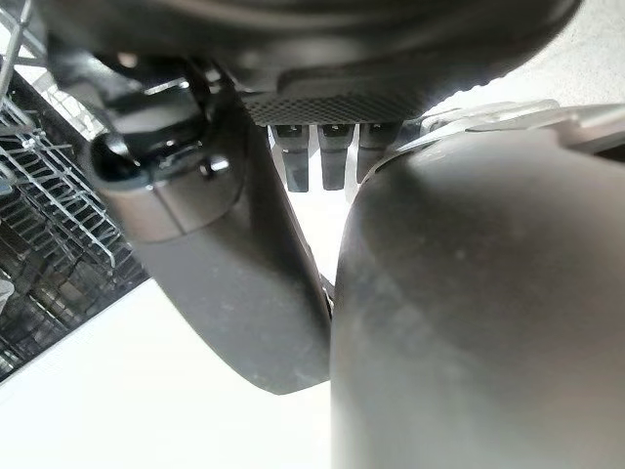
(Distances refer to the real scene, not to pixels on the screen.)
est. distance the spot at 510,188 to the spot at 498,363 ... 0.044 m
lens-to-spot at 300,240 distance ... 0.076 m
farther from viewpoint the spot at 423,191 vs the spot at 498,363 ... the spot at 423,191
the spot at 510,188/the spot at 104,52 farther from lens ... the spot at 510,188
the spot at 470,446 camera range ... 0.045 m
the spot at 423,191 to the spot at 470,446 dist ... 0.061 m
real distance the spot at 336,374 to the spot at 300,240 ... 0.033 m
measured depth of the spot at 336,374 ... 0.068 m
